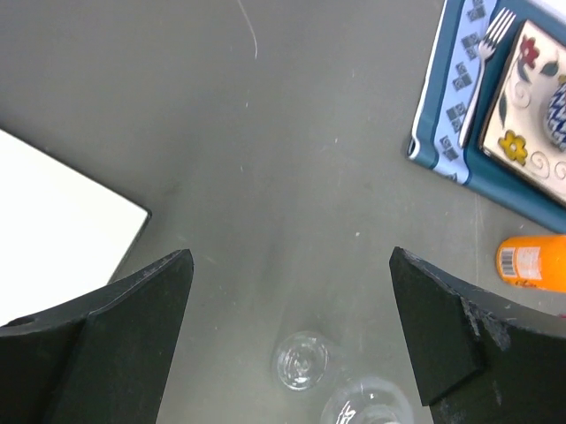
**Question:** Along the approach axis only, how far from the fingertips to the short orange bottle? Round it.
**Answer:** Estimated 13 centimetres.

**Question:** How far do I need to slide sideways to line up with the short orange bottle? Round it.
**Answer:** Around 27 centimetres right.

